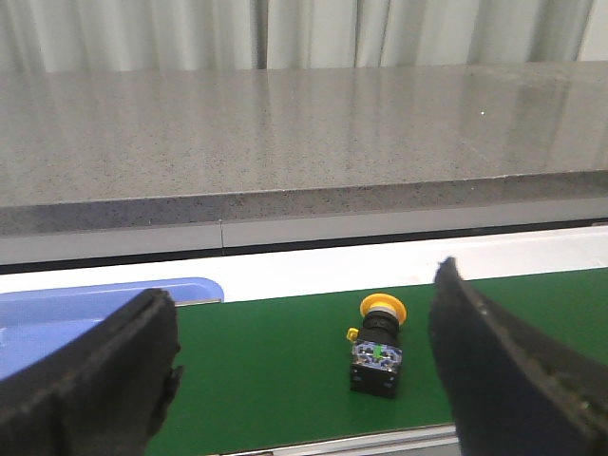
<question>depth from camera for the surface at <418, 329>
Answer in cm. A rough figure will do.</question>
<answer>41 centimetres</answer>
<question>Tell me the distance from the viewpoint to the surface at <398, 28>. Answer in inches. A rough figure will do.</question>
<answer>41 inches</answer>
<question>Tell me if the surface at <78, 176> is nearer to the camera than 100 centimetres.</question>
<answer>yes</answer>
